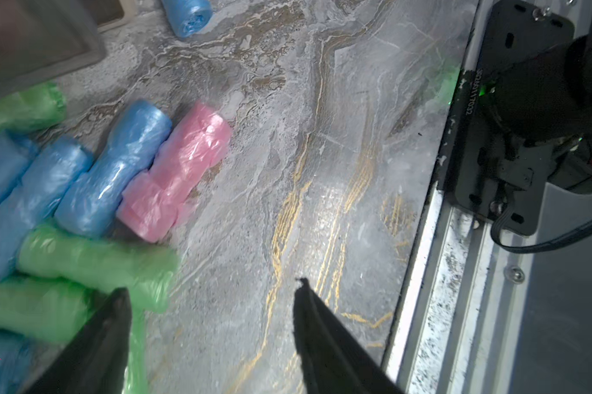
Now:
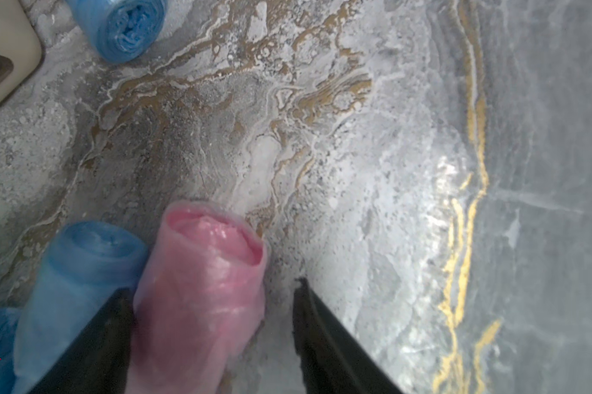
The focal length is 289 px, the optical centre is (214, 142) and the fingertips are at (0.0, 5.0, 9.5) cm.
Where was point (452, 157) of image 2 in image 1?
[307, 117]
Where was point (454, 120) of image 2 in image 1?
[311, 104]
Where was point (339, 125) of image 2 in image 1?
[269, 94]
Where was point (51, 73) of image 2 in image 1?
[132, 29]
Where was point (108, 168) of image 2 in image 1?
[155, 85]
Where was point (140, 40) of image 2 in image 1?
[191, 30]
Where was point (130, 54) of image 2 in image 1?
[184, 35]
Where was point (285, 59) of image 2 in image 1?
[254, 61]
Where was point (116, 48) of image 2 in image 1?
[181, 29]
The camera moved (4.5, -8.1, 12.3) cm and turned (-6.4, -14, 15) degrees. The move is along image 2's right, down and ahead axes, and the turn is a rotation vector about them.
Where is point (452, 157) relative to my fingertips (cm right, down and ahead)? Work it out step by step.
Same point in image 1: (307, 117)
Lens distortion: small
Corrected for the turn = (307, 117) rotated by (6.4, 14, -15) degrees = (380, 42)
Parallax in y = 42 - 157 = -115 px
Pixels from centre = 42 - 142 = -100 px
Depth = (focal length * move down - pixels from centre * move ahead) / parallax = (289 * (-8.1) - (-100) * 12.3) / (-115) = (-2340.9 - (-1230)) / (-115) = -1110.9 / (-115) = 9.7 cm
Right of the camera = (x - centre x) * depth / focal length = (452 - 214) * 9.7 / 289 = 8.0 cm
Down from the camera = (y - centre y) * depth / focal length = (157 - 142) * 9.7 / 289 = 0.5 cm
Offset = (right, down, depth) - fingertips = (8.0, 0.5, 9.7) - (0.0, 5.0, 9.5) = (8.0, -4.5, 0.2) cm
Between the fingers? no
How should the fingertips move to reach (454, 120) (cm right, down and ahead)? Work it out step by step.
Same point in image 1: (311, 104)
Lens distortion: small
Corrected for the turn = (311, 104) rotated by (6.4, 14, -15) degrees = (381, 26)
Parallax in y = 26 - 120 = -94 px
Pixels from centre = 26 - 142 = -116 px
Depth = (focal length * move down - pixels from centre * move ahead) / parallax = (289 * (-8.1) - (-116) * 12.3) / (-94) = (-2340.9 - (-1426.8)) / (-94) = -914.1 / (-94) = 9.7 cm
Right of the camera = (x - centre x) * depth / focal length = (454 - 214) * 9.7 / 289 = 8.1 cm
Down from the camera = (y - centre y) * depth / focal length = (120 - 142) * 9.7 / 289 = -0.7 cm
Offset = (right, down, depth) - fingertips = (8.1, -0.7, 9.7) - (0.0, 5.0, 9.5) = (8.1, -5.7, 0.2) cm
Between the fingers? no
